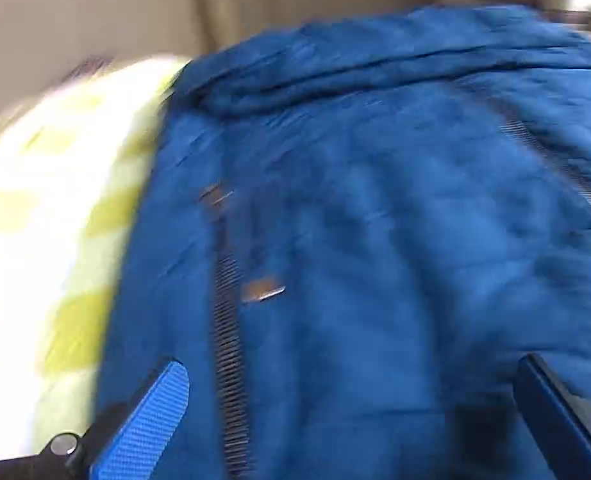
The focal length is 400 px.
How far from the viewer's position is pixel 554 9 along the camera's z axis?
56.4cm

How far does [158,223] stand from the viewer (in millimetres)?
234

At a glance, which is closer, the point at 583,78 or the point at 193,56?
the point at 583,78

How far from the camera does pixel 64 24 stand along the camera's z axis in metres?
1.038

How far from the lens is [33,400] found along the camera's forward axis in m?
0.171

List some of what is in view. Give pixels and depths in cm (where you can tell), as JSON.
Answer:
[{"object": "yellow-and-white checked cover", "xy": [0, 264]}, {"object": "large blue quilted jacket", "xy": [417, 245], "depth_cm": 17.5}, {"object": "pocket zip", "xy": [228, 341], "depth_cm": 16.1}]

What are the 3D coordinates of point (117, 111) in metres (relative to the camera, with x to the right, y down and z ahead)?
(-0.251, -0.177, 0.490)

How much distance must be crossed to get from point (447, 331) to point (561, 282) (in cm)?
5.6

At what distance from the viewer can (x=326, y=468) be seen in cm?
11.2

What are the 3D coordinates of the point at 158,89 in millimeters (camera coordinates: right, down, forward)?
(-216, -228, 549)

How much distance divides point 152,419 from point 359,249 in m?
0.121

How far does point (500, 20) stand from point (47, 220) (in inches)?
21.00

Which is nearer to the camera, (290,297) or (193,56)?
(290,297)

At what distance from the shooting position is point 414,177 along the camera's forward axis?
0.706 ft

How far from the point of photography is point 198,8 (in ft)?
3.641

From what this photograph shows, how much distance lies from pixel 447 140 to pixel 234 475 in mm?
231

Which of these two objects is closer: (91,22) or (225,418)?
(225,418)

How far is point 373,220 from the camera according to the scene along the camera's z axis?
19.6cm
